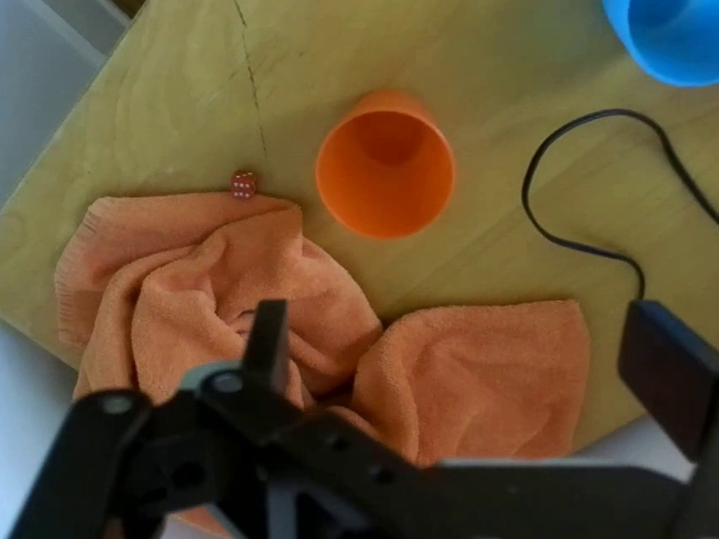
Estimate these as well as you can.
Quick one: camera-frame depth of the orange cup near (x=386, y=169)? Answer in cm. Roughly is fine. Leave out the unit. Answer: 42
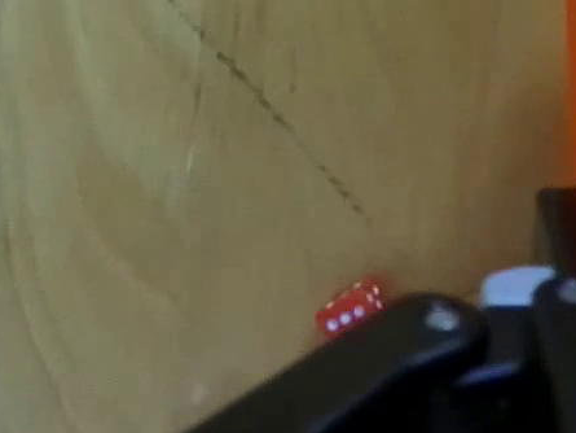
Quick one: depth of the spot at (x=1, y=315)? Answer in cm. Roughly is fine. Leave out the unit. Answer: 29
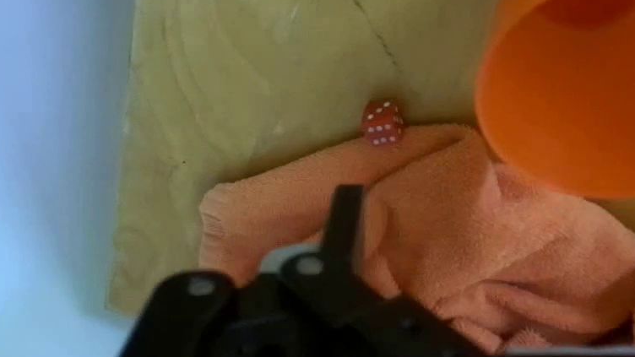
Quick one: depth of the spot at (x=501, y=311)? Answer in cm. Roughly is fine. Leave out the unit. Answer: 32
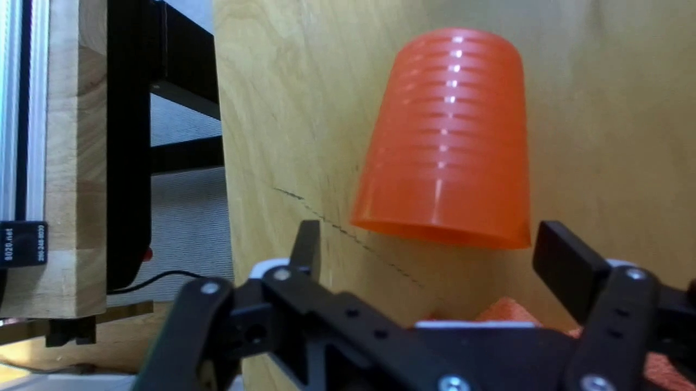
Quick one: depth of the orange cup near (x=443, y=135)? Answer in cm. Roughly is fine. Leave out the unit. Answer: 15
